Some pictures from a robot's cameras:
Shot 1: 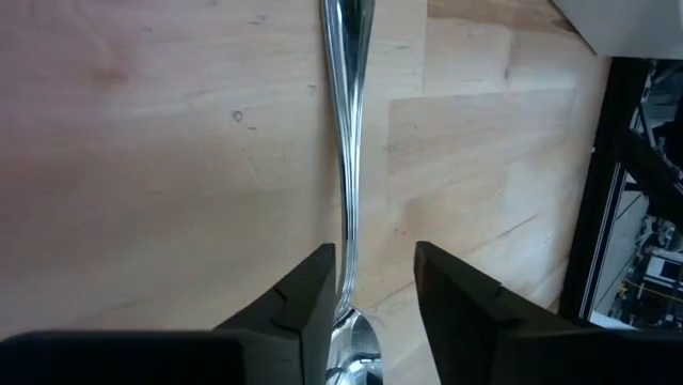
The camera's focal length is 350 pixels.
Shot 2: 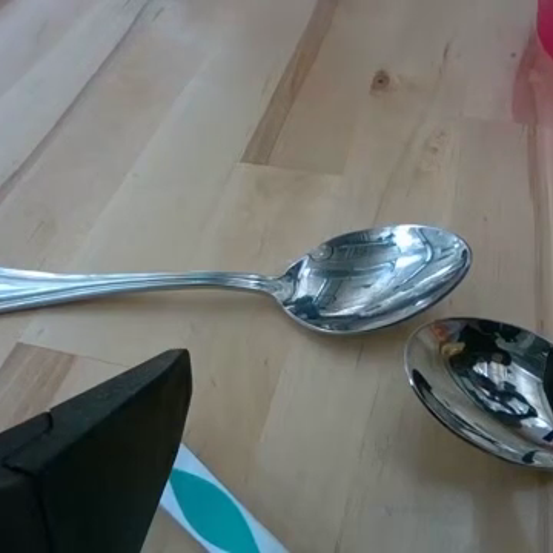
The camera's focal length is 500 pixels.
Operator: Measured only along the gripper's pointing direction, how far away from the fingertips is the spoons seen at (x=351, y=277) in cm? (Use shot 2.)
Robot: 5.0 centimetres
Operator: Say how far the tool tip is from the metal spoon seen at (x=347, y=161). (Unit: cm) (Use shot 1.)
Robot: 3.3 centimetres
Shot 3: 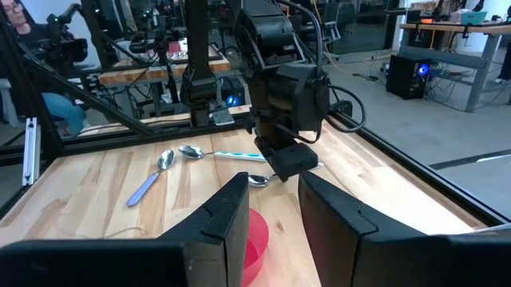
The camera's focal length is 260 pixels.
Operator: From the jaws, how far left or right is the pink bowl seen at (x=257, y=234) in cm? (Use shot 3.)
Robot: 0.7 centimetres to the left
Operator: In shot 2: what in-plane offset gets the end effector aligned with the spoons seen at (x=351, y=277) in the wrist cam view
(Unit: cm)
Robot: 0.2 centimetres to the left, 0.3 centimetres up
